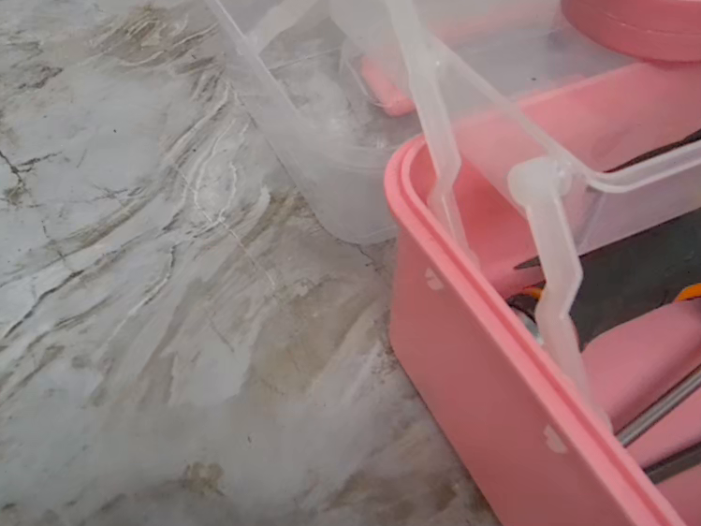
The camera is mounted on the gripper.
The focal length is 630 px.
Operator: Estimate the camera's range to point column 34, row 432.
Robot: The image puts point column 34, row 432 at a depth of 7.7 inches.
Operator: Which sits in front relative to the camera, point column 160, row 86 or point column 2, row 372?
Robot: For point column 160, row 86 versus point column 2, row 372, closer to the camera is point column 2, row 372.
Operator: Which of point column 333, row 348 and point column 195, row 498 is at the greater distance from the camera?
Robot: Between point column 333, row 348 and point column 195, row 498, the more distant from the lens is point column 333, row 348.
Operator: Quick one: depth of point column 437, row 449?
Robot: The distance from the camera to point column 437, row 449 is 8.2 inches.
Operator: Let me know the depth of point column 59, row 382.
Robot: The depth of point column 59, row 382 is 8.2 inches.
Operator: In three-dimensional space, how far apart are point column 195, row 498 and point column 34, row 432?
Robot: distance from point column 195, row 498 to point column 34, row 432 is roughly 2.3 inches
Operator: What is the Euclidean distance between point column 2, row 372 and point column 59, row 382?
Robot: As the crow flies, point column 2, row 372 to point column 59, row 382 is 0.9 inches.
